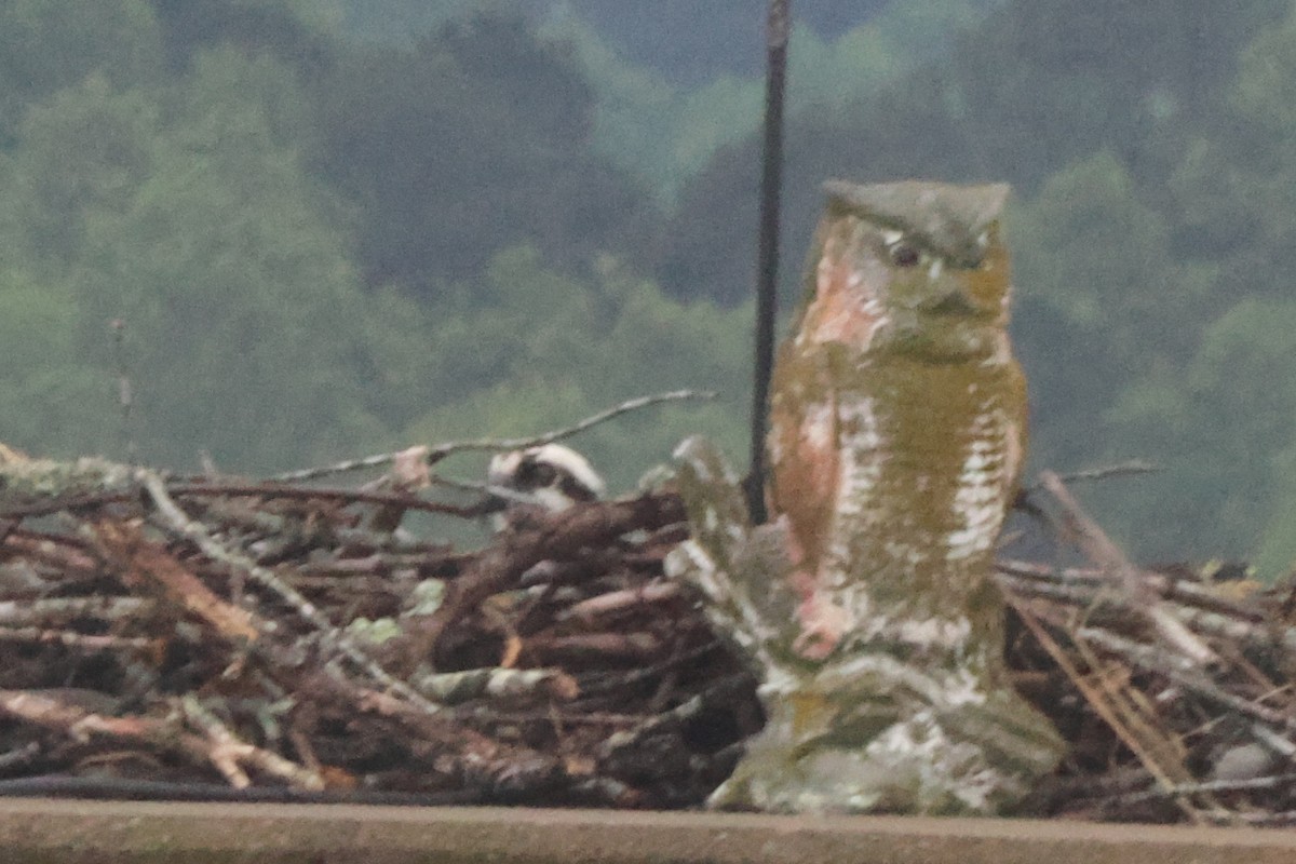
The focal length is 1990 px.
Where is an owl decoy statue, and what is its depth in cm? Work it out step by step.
Position in the image: (882, 524)
Opposite edges: (862, 809), (908, 181)
Size in the image = √((908 − 862)² + (809 − 181)²) = 630 px
Physical size ≈ 37.3 cm
Distance from the camera = focal length × physical size / size in the image = 1990 × 37.3 / 630 = 117.8 cm
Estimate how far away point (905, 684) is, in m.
1.170
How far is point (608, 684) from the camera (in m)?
1.276
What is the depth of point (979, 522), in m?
1.184
